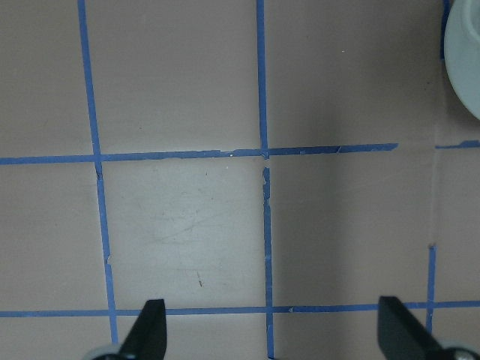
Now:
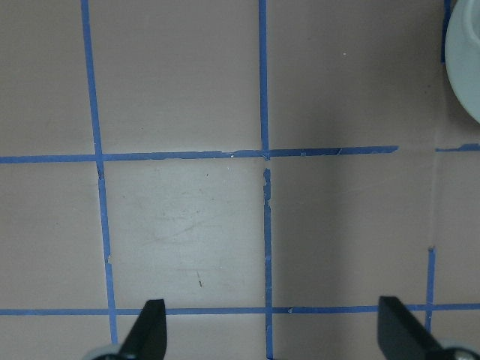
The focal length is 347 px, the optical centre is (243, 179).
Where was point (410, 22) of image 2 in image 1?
[409, 19]
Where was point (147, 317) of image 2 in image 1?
on the gripper
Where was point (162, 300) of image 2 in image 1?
on the gripper
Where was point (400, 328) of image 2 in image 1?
on the gripper
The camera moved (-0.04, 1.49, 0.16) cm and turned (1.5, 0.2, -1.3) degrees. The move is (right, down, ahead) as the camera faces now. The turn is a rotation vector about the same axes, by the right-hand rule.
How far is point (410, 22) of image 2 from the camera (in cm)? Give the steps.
Same point in image 1: (409, 19)
Lens distortion: small
With the camera's turn undone = (409, 19) rotated by (-1.5, -0.2, 1.3) degrees = (409, 34)
Parallax in y = 34 - 22 = 12 px
Pixels from centre = 34 - 179 = -145 px
Depth = (focal length · move down - pixels from centre · move ahead) / parallax = (347 · 1.49 - (-145) · 0.16) / 12 = (517.03 - (-23.2)) / 12 = 540.23 / 12 = 45.0 cm
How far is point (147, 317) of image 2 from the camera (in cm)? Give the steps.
Same point in image 1: it moves with the camera, so can't triangulate
Depth ≈ 12.9 cm
